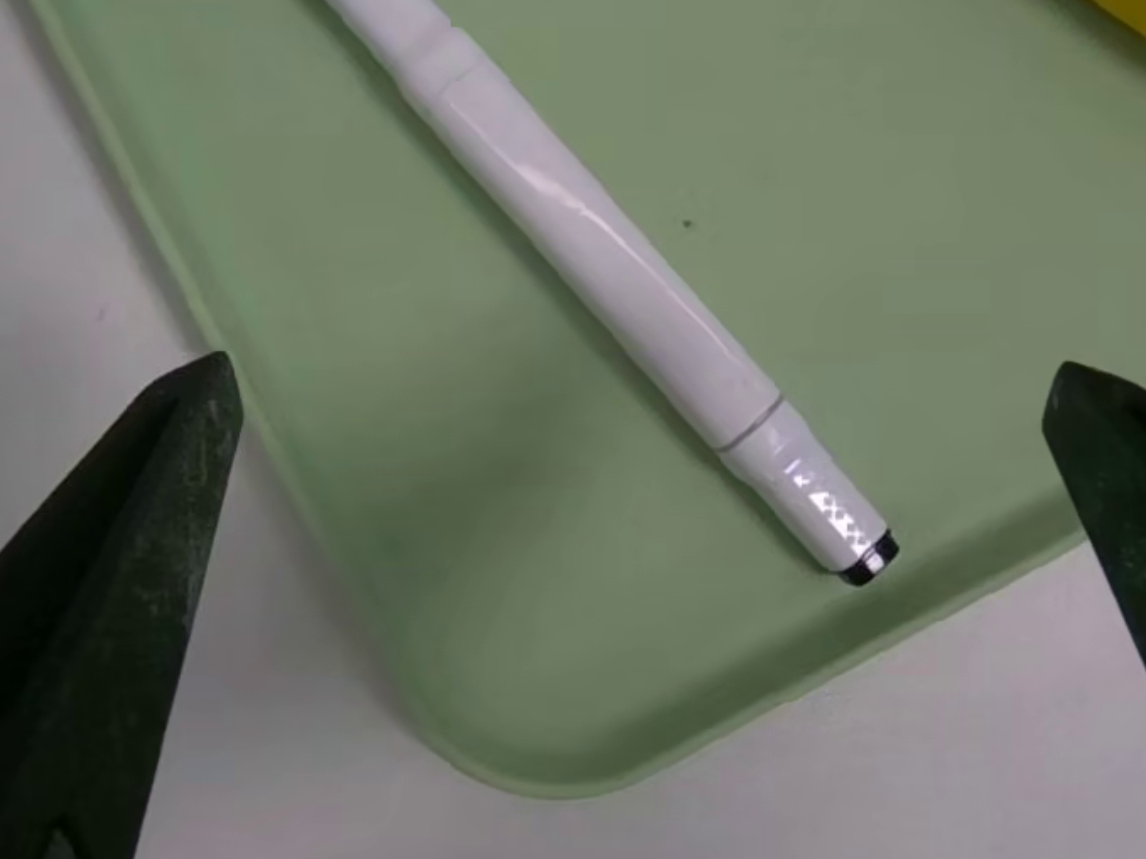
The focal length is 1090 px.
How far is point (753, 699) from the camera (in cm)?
20.7
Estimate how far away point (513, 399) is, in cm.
20.8
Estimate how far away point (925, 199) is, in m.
0.212
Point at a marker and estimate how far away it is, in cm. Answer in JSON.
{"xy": [586, 226], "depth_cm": 19.5}
